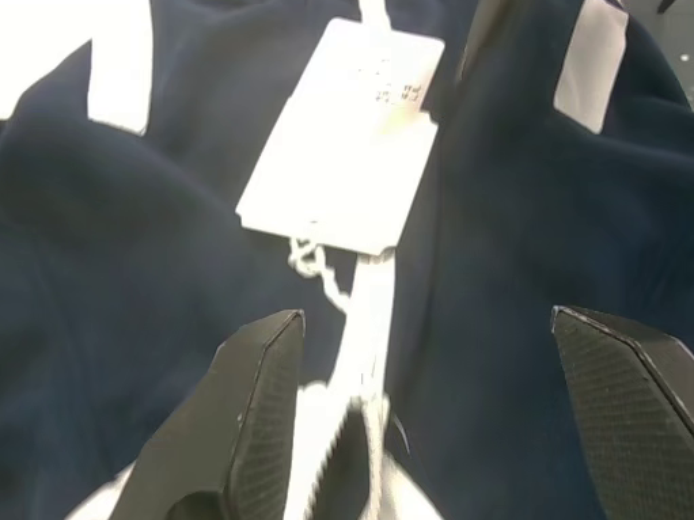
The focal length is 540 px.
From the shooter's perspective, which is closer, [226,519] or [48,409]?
[226,519]

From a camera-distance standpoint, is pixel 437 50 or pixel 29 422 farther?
pixel 437 50

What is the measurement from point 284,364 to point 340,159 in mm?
162

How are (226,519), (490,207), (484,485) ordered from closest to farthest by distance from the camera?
(226,519) < (484,485) < (490,207)

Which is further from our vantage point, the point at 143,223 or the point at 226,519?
the point at 143,223

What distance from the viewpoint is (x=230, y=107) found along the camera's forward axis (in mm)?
255

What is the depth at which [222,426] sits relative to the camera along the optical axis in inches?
2.61

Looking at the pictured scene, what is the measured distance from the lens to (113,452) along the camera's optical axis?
0.175 meters

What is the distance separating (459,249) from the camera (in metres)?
0.212

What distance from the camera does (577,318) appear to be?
0.095m

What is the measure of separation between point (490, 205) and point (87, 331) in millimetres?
164

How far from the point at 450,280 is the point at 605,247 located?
63mm

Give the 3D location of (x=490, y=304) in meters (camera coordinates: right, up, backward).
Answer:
(0.054, -0.017, -0.200)

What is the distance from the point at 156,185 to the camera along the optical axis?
227 mm

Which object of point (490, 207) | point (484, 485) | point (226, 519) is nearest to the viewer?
point (226, 519)

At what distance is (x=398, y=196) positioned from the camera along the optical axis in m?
0.223

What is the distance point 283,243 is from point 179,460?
0.520ft

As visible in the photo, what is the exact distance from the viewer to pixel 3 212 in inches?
8.92

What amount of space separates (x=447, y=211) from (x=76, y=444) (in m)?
0.161

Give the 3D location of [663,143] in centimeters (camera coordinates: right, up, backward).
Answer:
(13.4, 5.0, -22.3)

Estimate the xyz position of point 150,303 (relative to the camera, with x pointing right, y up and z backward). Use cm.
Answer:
(-7.4, -1.7, -20.5)

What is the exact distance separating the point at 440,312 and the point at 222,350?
0.423 ft

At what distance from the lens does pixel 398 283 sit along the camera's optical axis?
202 millimetres
